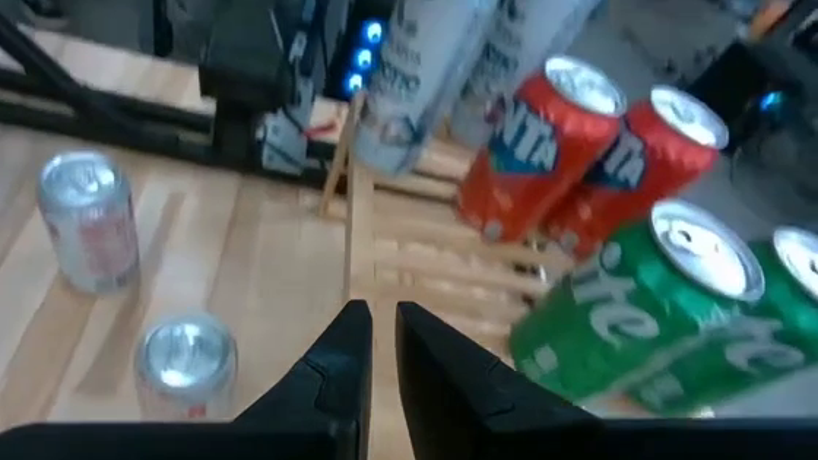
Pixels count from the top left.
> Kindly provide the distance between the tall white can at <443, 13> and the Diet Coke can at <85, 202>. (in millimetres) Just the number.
273
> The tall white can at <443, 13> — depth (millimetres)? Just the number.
240
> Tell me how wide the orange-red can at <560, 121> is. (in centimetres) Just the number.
6.2
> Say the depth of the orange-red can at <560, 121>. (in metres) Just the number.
0.272
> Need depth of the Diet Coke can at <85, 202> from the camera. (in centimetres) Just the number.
34.2
